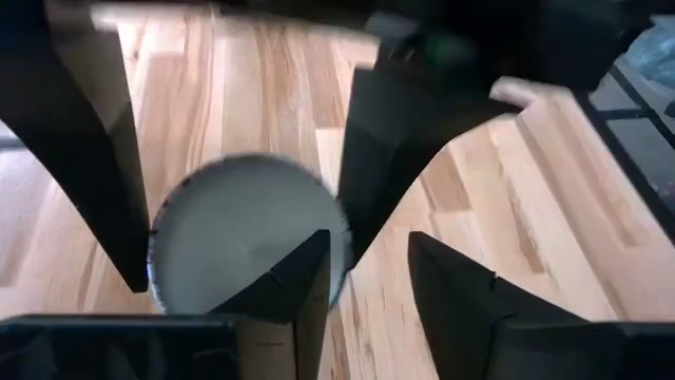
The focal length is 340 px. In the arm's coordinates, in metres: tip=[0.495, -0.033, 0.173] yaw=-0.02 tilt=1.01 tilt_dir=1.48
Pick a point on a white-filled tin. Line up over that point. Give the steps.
White-filled tin: at (237, 228)
Spot straight below the gripper: (332, 360)
Offset right in the image ≈ -0.041 m
Offset up in the image ≈ 0.001 m
Image right, in the arm's axes = (cos(yaw), sin(yaw)) = (cos(-0.02), sin(-0.02)) = (1.000, -0.020)
Image up, in the arm's axes = (-sin(yaw), cos(yaw)) = (0.020, 1.000)
Move = offset right × image right + offset up × image up = -0.041 × (1.000, -0.020) + 0.001 × (0.020, 1.000) = (-0.041, 0.002) m
New position = tip + move = (0.495, -0.033) + (-0.041, 0.002) = (0.454, -0.031) m
Length of the move = √((-0.041)² + 0.002²) = 0.041 m
Already lined up (within 0.02 m)? 0.041 ≥ 0.02, so no
